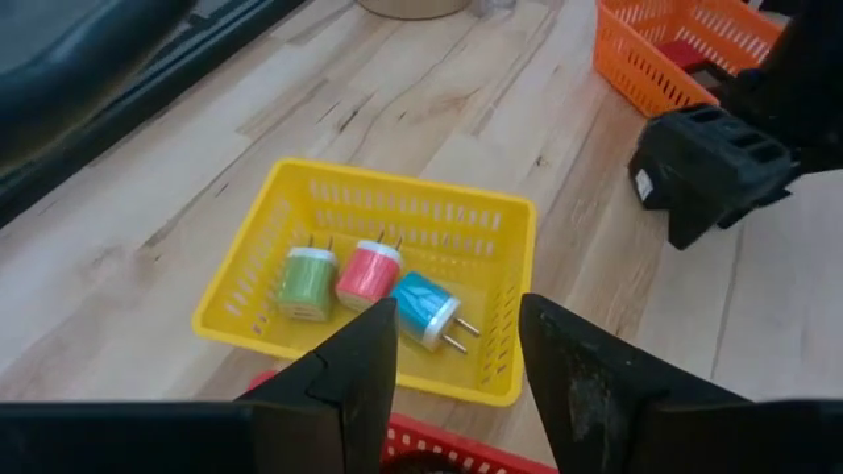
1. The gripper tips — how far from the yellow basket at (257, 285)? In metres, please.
roughly 0.160 m
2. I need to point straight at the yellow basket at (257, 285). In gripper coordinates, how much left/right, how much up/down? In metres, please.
left: 0.102 m, down: 0.047 m
